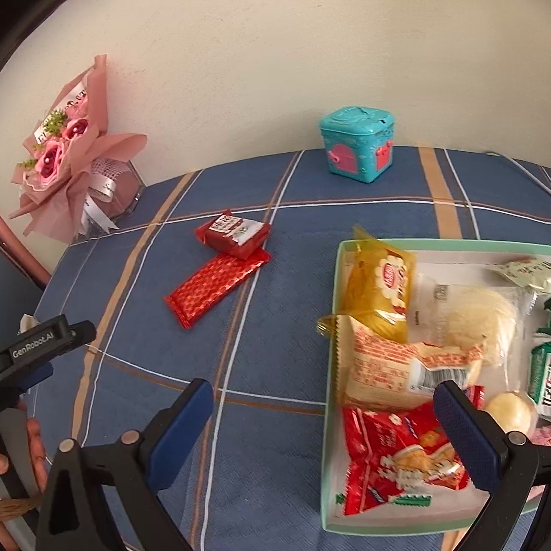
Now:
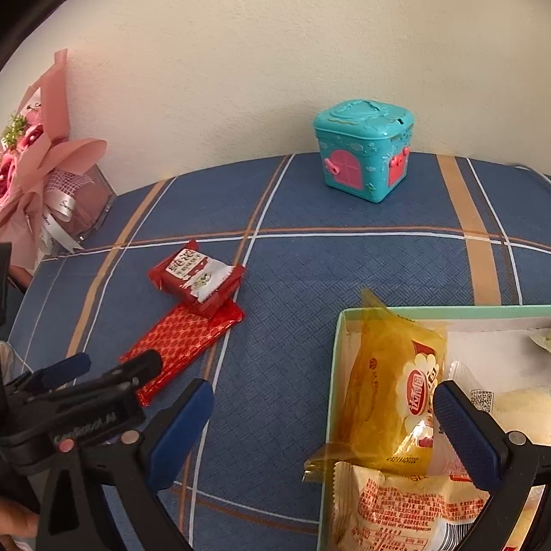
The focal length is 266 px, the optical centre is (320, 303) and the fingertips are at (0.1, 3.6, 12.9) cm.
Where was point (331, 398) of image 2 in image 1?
[334, 296]
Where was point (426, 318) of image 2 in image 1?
[402, 246]
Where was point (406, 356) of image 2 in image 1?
[382, 257]
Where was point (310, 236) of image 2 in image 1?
[318, 205]
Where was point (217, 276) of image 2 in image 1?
[252, 228]
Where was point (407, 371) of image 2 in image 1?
[383, 263]
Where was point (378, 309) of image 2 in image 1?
[367, 240]
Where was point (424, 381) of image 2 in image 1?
[394, 271]
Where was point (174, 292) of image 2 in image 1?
[214, 245]
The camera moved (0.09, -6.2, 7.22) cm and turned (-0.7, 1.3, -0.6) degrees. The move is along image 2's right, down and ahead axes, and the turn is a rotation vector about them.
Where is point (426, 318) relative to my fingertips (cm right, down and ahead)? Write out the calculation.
Same point in image 1: (402, 246)
Lens distortion: small
With the camera's turn undone = (402, 246) rotated by (0.7, -1.3, 0.6) degrees = (396, 244)
Parallax in y = 244 − 318 = -74 px
Pixels from centre = 244 − 303 = -59 px
Depth = (focal length × move down − pixels from centre × move ahead) ÷ parallax = (266 × (-6.2) − (-59) × 7.22) ÷ (-74) = (-1649.2 − (-425.98)) ÷ (-74) = -1223.22 ÷ (-74) = 16.5 cm
Right of the camera ≈ 7.0 cm
Down from the camera ≈ 1.0 cm
Offset = (right, down, depth) − fingertips = (7.0, 1.0, 16.5) − (0.1, 3.6, 12.9) = (6.9, -2.6, 3.6) cm
Between the fingers? no
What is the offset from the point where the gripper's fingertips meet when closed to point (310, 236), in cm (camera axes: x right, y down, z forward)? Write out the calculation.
Same point in image 1: (318, 205)
Lens distortion: too large to triangulate
Depth ≈ 23.2 cm
Right of the camera ≈ -0.9 cm
Down from the camera ≈ -6.0 cm
Offset = (right, down, depth) − fingertips = (-0.9, -6.0, 23.2) − (0.1, 3.6, 12.9) = (-1.0, -9.6, 10.3) cm
Between the fingers? no
